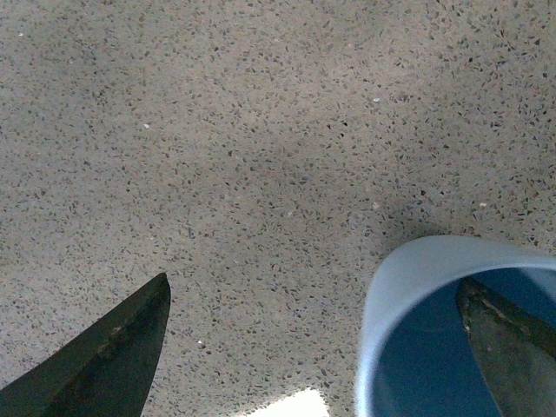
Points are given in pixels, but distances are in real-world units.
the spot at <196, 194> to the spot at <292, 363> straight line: 0.11 metres
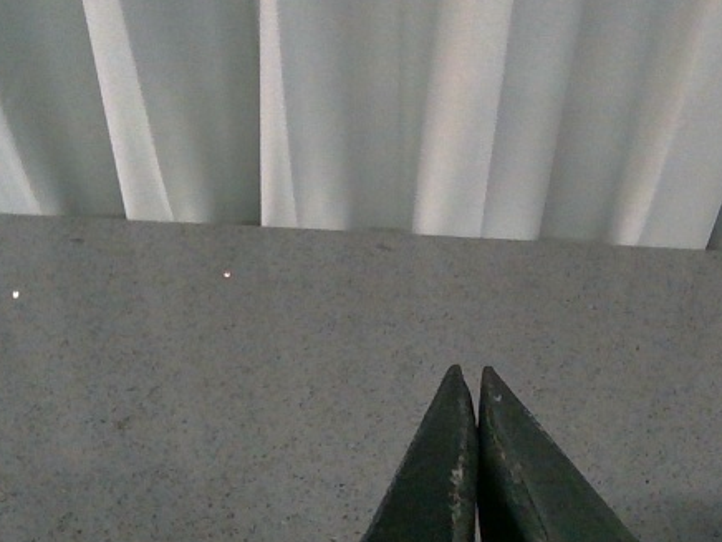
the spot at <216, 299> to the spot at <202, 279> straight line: 0.03 metres
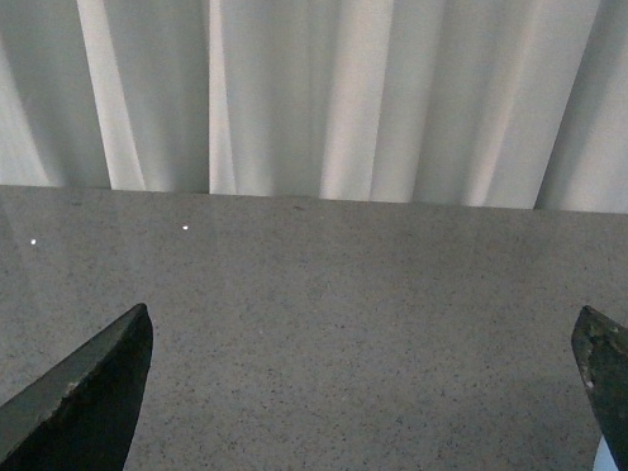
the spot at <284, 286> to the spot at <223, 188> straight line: 0.21 metres
